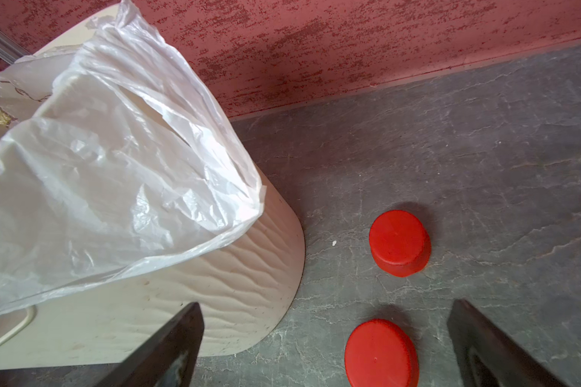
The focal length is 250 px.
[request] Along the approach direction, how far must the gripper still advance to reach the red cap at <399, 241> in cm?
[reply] Around 16.6 cm
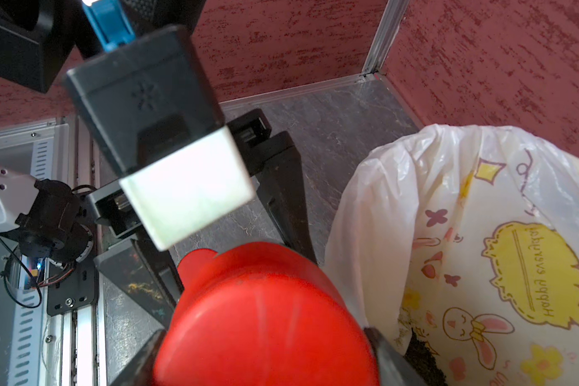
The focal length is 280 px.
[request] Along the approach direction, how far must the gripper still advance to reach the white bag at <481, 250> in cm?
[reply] Around 16.5 cm
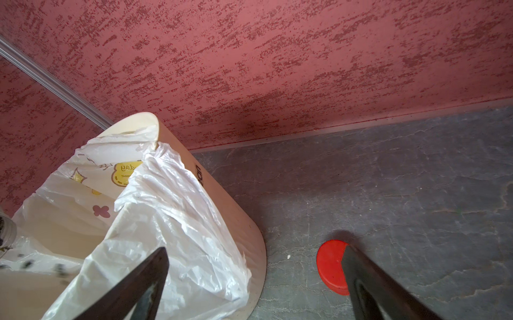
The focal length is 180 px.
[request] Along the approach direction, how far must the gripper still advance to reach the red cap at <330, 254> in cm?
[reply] Around 12.9 cm
